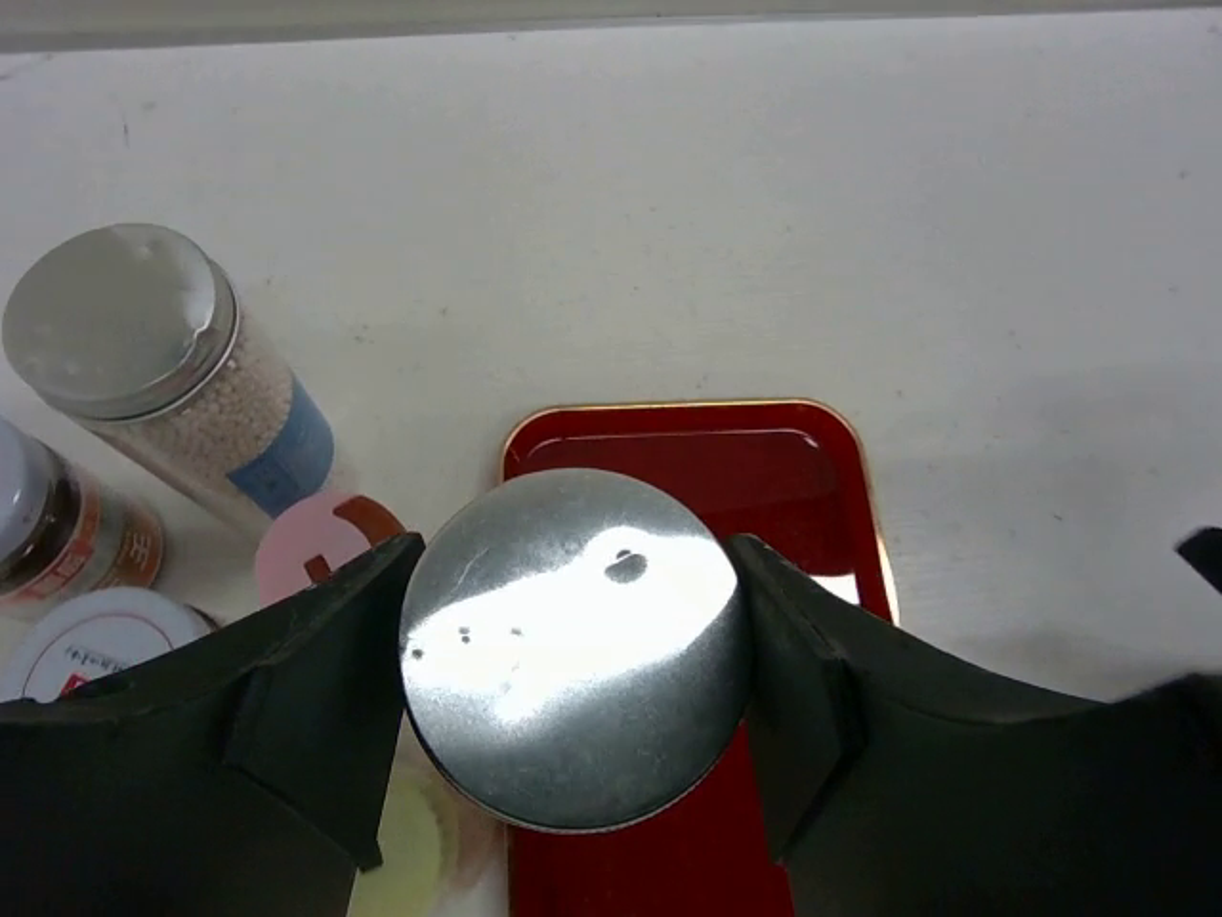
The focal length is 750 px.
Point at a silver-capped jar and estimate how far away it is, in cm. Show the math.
Position in the image: (569, 612)
Endpoints: (561, 471), (587, 831)
Size in pixels = sqrt((587 - 561)^2 + (831 - 471)^2) = 361 px
Actual size: about 5.7 cm
Depth = focal length * actual size / size in pixels = 750 * 5.7 / 361 = 11.8 cm
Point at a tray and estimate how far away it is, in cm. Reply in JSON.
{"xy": [764, 478], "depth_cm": 35.1}
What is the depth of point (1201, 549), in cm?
25.5
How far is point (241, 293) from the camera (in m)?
0.376
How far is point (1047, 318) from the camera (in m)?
0.398
